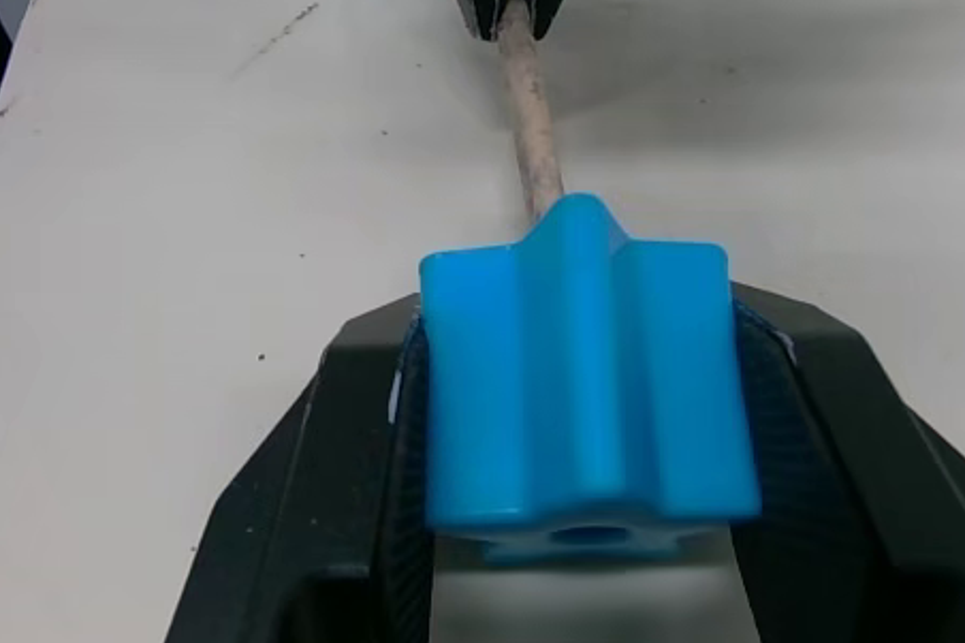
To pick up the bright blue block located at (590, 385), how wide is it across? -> 3.0 cm
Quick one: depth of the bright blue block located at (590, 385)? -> 7.3 cm
